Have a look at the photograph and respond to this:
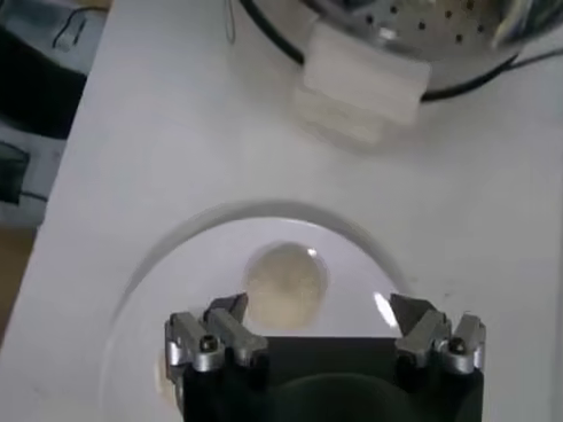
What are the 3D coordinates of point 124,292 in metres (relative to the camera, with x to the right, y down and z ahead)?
(-0.151, 0.079, 0.370)

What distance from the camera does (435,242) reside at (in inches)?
15.96

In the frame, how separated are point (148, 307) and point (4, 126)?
73.3 centimetres

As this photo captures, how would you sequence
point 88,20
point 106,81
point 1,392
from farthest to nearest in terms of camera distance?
point 88,20 > point 106,81 > point 1,392

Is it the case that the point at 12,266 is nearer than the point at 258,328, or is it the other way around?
the point at 258,328

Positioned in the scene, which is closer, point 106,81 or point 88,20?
point 106,81

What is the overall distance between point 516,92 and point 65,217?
52.9cm

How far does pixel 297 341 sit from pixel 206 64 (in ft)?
1.14

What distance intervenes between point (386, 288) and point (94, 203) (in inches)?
12.01

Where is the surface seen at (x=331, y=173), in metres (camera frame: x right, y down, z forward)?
(0.055, -0.040, 0.408)

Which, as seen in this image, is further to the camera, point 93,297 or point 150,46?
point 150,46

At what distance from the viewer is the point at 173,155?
397mm

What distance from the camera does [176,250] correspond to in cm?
37.2

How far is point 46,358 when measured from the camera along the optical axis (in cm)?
35.4

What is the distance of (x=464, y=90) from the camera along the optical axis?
43.4cm

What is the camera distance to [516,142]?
43.5cm

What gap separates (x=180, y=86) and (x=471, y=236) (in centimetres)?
36.1

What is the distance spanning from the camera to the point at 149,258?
378 millimetres

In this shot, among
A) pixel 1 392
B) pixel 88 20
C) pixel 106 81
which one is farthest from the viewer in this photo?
pixel 88 20

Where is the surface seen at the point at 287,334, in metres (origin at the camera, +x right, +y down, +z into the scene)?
(0.006, 0.123, 0.373)

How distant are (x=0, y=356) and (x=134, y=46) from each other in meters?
0.33

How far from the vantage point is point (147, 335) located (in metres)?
0.35

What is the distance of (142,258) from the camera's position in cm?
37.7
